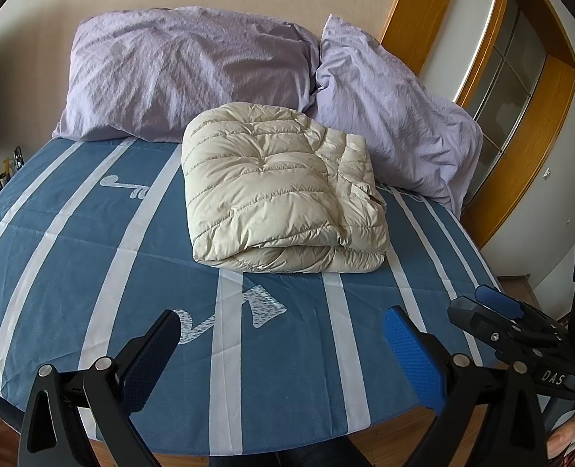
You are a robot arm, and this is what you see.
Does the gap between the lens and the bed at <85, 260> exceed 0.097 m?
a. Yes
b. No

a

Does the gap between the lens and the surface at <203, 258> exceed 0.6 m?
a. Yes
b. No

b

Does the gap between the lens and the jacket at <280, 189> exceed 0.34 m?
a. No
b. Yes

a

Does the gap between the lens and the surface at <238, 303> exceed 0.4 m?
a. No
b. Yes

a

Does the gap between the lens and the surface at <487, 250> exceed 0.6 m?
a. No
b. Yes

b

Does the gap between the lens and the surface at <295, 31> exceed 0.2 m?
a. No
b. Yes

b

